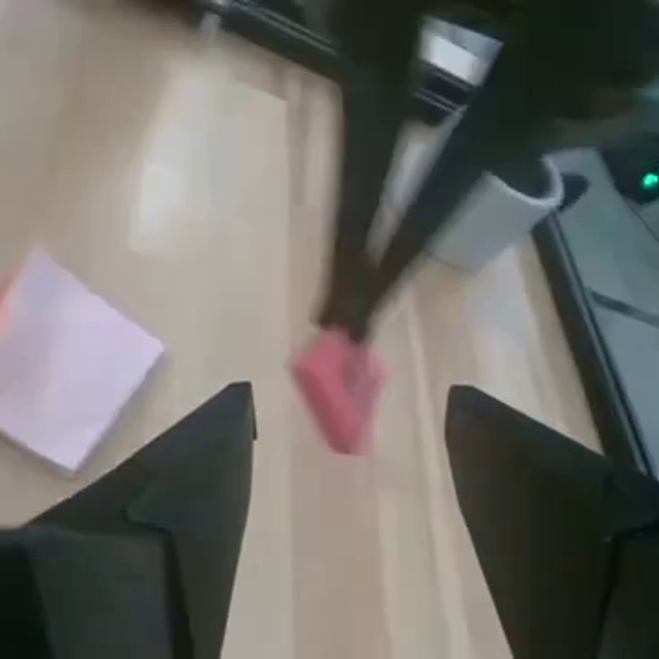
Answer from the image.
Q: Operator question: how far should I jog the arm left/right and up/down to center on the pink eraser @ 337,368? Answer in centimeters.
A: 0.1 to the left, 0.7 up
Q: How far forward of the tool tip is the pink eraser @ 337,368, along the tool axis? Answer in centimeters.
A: 1.0
